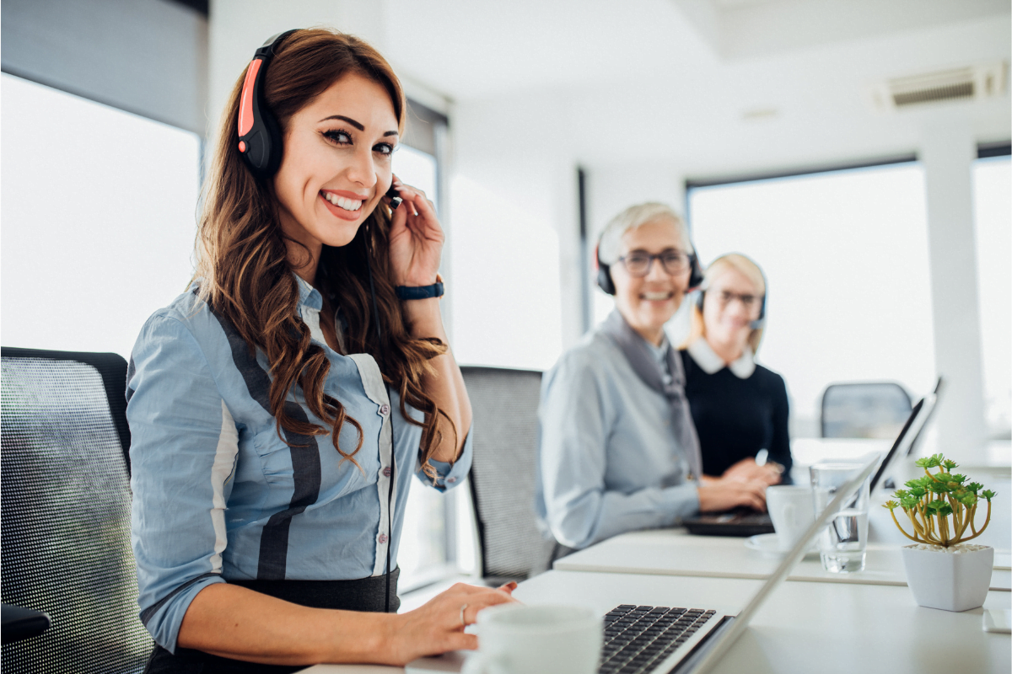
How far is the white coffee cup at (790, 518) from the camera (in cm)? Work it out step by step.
Opposite edges: (787, 485), (787, 550)
Physical span ≈ 10.5 cm
Span in pixels = 550 - 485 = 65 px
Focal length ≈ 770 px
Distance = focal length · physical span / span in pixels = 770 · 10.5 / 65 = 124.4 cm
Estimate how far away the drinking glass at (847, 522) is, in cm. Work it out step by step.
Opposite edges: (838, 462), (843, 572)
Physical span ≈ 15.9 cm
Span in pixels = √((843 - 838)² + (572 - 462)²) = 110 px
Distance = focal length · physical span / span in pixels = 770 · 15.9 / 110 = 111.3 cm
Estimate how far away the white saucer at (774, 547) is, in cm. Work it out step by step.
Opposite edges: (745, 543), (819, 550)
Physical span ≈ 12.5 cm
Span in pixels = √((819 - 745)² + (550 - 543)²) = 74 px
Distance = focal length · physical span / span in pixels = 770 · 12.5 / 74 = 130.1 cm
